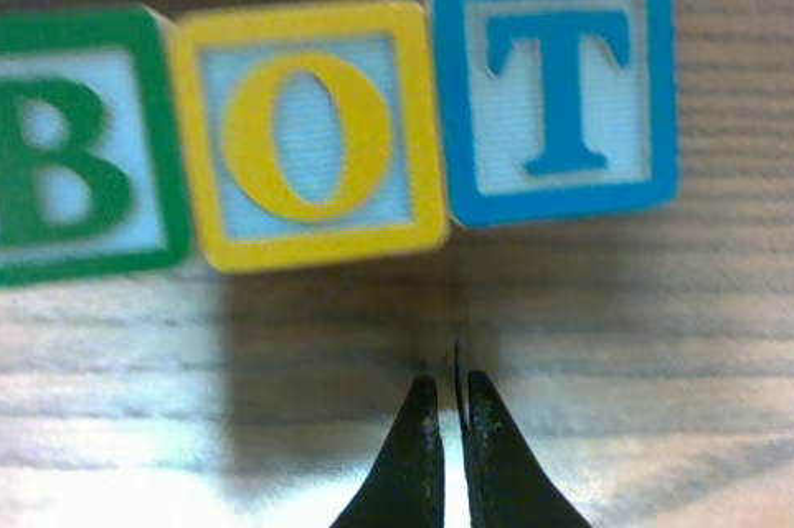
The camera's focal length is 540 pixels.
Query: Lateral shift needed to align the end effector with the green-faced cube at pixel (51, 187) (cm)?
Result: 4.4 cm to the left
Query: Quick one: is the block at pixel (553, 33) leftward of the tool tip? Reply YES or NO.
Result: NO
